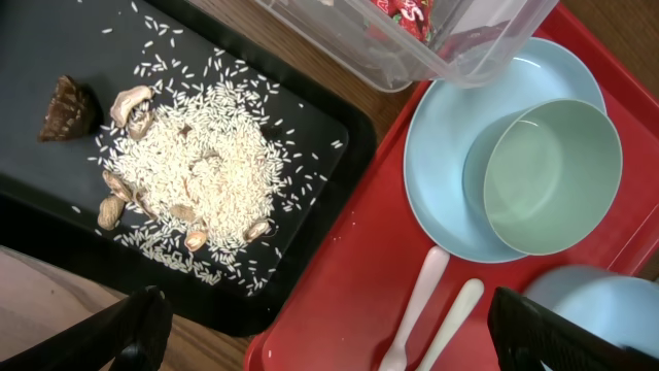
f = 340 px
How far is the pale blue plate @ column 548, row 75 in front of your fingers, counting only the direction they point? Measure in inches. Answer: About 8.5 inches along the axis.
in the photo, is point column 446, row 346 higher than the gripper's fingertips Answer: No.
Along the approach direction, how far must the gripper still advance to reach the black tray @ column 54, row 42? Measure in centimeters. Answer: 16.7 centimeters.
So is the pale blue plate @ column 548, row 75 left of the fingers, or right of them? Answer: right
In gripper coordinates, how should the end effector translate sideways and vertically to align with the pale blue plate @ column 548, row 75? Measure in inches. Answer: Shift 7.1 inches to the right and 1.3 inches up.
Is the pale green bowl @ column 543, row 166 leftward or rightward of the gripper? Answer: Right, no doubt.
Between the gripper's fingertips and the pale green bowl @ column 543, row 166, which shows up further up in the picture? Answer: In the picture, the pale green bowl @ column 543, row 166 appears further up.
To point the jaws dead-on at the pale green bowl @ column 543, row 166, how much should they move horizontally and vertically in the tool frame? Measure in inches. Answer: In the end effector's frame, pointing the fingers straight at the pale green bowl @ column 543, row 166 calls for a shift of 7.5 inches to the right and 1.6 inches down.
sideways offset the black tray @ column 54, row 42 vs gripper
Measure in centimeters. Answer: About 18.2 centimeters to the left.
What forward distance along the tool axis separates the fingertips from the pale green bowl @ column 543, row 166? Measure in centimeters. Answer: The pale green bowl @ column 543, row 166 is 20.4 centimeters ahead.
